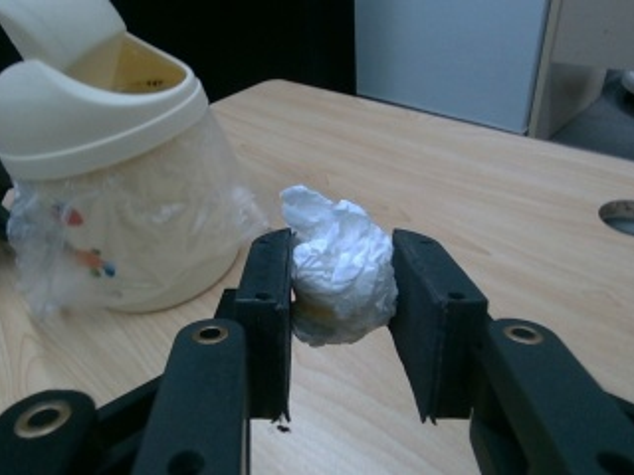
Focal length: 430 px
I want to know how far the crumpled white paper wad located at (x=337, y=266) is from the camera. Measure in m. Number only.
0.096
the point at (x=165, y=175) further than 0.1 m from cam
Yep.
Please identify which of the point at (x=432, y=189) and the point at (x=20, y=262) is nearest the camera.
point at (x=20, y=262)
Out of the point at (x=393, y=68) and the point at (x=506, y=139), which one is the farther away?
point at (x=393, y=68)
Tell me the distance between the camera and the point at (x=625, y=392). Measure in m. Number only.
0.228
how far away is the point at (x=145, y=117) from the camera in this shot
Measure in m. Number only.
0.240
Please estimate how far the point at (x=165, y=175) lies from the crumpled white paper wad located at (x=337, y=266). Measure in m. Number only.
0.195
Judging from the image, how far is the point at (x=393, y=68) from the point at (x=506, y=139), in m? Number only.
1.476
